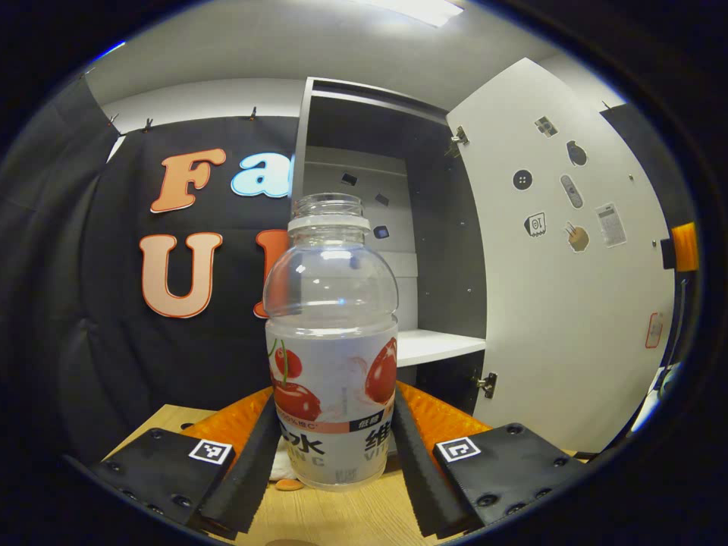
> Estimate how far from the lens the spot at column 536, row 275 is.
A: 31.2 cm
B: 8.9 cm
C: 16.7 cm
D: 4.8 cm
A
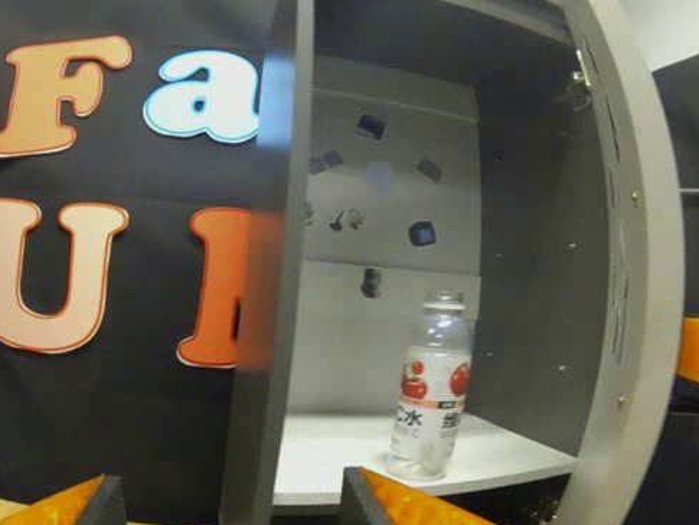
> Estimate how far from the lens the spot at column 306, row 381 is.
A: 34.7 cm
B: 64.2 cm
B
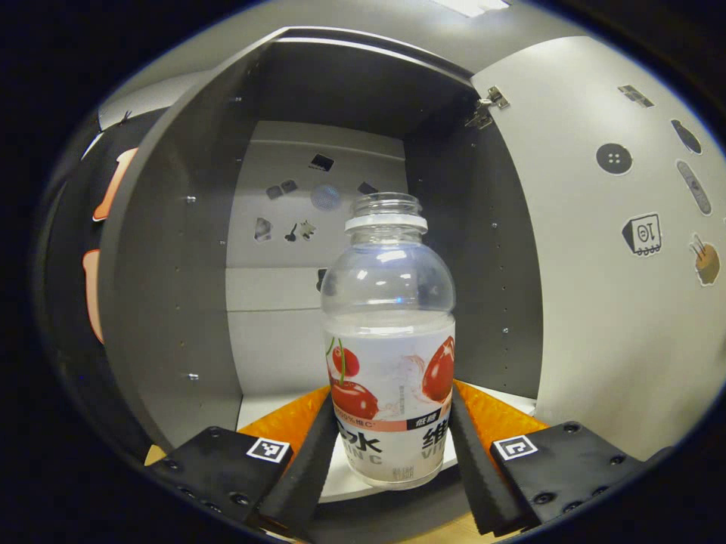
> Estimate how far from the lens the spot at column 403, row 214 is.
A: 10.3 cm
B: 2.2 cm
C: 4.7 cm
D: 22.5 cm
A
